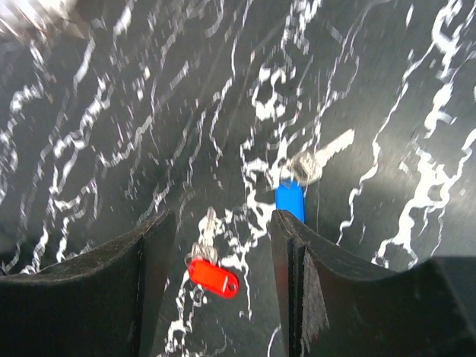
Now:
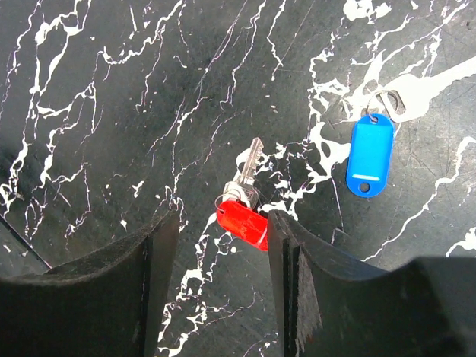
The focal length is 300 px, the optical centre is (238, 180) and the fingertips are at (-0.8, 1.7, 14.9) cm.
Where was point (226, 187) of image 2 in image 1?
[194, 248]
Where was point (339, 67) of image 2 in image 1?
[259, 150]
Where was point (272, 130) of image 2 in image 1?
[221, 201]
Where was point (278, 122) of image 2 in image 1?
[224, 194]
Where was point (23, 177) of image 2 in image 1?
[43, 259]
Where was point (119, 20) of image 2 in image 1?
[111, 134]
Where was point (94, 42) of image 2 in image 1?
[95, 151]
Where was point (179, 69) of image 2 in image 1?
[153, 163]
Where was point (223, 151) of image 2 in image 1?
[189, 220]
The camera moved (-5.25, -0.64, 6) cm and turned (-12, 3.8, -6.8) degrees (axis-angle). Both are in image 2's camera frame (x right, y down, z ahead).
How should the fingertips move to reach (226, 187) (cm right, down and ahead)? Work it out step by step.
Same point in image 1: (194, 248)
Lens distortion: small
Corrected for the turn = (194, 248) rotated by (12, -3.8, 6.8) degrees = (171, 178)
Shift in x = 171 - 226 = -55 px
Pixels from centre = 171 - 238 = -67 px
Depth = (focal length * move right - pixels from centre * move ahead) / shift = (300 * (-5.25) - (-67) * 6) / (-55) = (-1575 - (-402)) / (-55) = -1173 / (-55) = 21.3 cm
Right of the camera = (x - centre x) * depth / focal length = (226 - 238) * 21.3 / 300 = -0.9 cm
Down from the camera = (y - centre y) * depth / focal length = (187 - 180) * 21.3 / 300 = 0.5 cm
Offset = (right, down, depth) - fingertips = (-0.9, 0.5, 21.3) - (-0.8, 1.7, 14.9) = (-0.1, -1.2, 6.4) cm
Would closing now pinch that exact spot? no
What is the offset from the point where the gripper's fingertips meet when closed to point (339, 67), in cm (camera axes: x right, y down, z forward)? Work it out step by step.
Same point in image 1: (259, 150)
Lens distortion: small
Corrected for the turn = (259, 150) rotated by (12, -3.8, 6.8) degrees = (247, 86)
Shift in x = 247 - 339 = -92 px
Pixels from centre = 247 - 238 = 9 px
Depth = (focal length * move right - pixels from centre * move ahead) / shift = (300 * (-5.25) - 9 * 6) / (-92) = (-1575 - 54) / (-92) = -1629 / (-92) = 17.7 cm
Right of the camera = (x - centre x) * depth / focal length = (339 - 238) * 17.7 / 300 = 6.0 cm
Down from the camera = (y - centre y) * depth / focal length = (67 - 180) * 17.7 / 300 = -6.7 cm
Offset = (right, down, depth) - fingertips = (6.0, -6.7, 17.7) - (-0.8, 1.7, 14.9) = (6.8, -8.4, 2.8) cm
Would closing now pinch that exact spot? no
